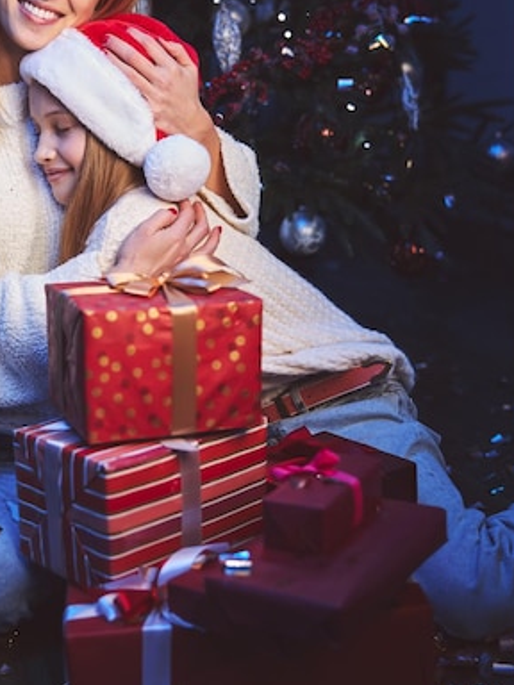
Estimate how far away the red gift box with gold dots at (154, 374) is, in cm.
110.4
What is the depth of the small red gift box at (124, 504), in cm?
114.3
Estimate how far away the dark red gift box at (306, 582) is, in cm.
96.3
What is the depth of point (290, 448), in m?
1.216
